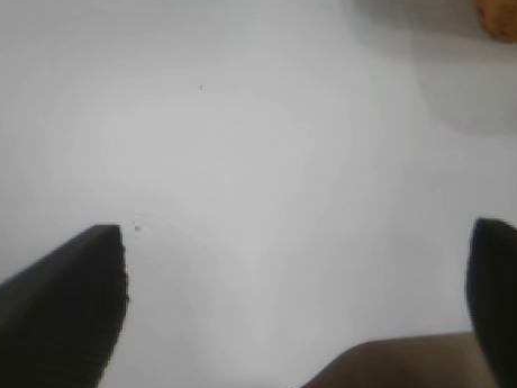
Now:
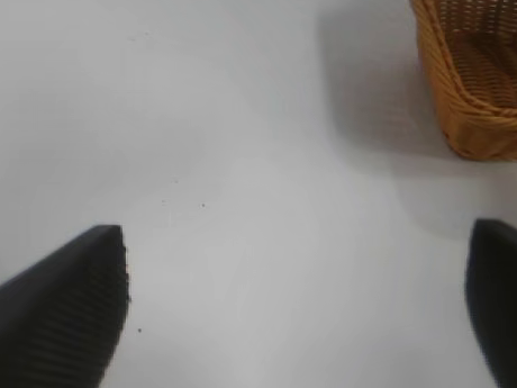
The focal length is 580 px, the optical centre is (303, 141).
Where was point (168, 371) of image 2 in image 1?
[171, 269]
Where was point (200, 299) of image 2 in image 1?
[203, 194]
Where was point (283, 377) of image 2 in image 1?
[291, 276]
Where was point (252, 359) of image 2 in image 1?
[258, 258]
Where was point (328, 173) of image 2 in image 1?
[344, 54]
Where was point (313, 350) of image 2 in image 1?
[322, 249]
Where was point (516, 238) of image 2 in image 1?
on the gripper
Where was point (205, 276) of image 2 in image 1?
[207, 169]
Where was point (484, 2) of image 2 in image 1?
out of view
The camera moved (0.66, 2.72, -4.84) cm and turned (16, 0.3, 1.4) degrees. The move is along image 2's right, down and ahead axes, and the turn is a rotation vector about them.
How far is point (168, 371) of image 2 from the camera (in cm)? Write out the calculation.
Match in image 1: (171, 269)
Lens distortion: small
Without the rotation = (171, 269) rotated by (-16, -0.3, -1.4) degrees = (159, 459)
Shift in y = 459 − 371 = 88 px
Pixels from centre = 459 − 141 = 318 px
Depth = (focal length × move down − pixels from centre × move ahead) / shift = (580 × 2.72 − 318 × (-4.84)) / 88 = (1577.6 − (-1539.12)) / 88 = 3116.72 / 88 = 35.4 cm
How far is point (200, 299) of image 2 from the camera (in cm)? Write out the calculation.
Match in image 1: (203, 194)
Lens distortion: small
Without the rotation = (203, 194) rotated by (-16, -0.3, -1.4) degrees = (196, 369)
Shift in y = 369 − 299 = 70 px
Pixels from centre = 369 − 141 = 228 px
Depth = (focal length × move down − pixels from centre × move ahead) / shift = (580 × 2.72 − 228 × (-4.84)) / 70 = (1577.6 − (-1103.52)) / 70 = 2681.12 / 70 = 38.3 cm
